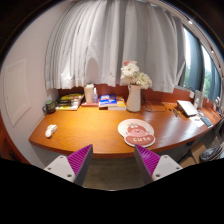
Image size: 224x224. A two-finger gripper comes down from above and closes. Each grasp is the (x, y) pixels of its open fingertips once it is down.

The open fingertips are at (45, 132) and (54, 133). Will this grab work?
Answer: Yes

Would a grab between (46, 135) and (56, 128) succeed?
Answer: No

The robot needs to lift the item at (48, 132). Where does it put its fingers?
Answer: [[45, 134], [53, 135]]

